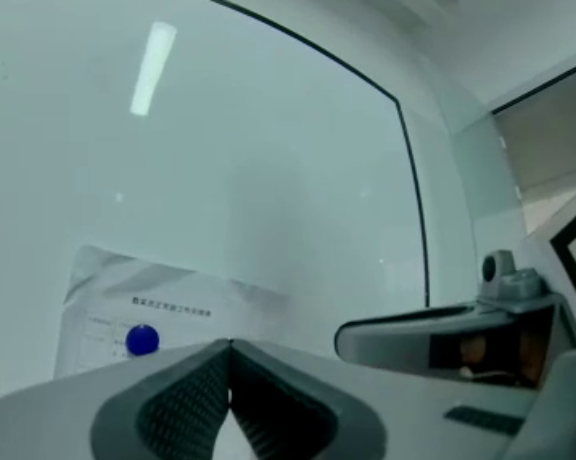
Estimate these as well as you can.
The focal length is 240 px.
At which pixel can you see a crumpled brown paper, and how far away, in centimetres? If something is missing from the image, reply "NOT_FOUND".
NOT_FOUND
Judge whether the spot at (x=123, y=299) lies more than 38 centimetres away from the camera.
no
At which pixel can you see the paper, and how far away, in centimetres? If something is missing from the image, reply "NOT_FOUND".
(x=174, y=303), 19.9 centimetres
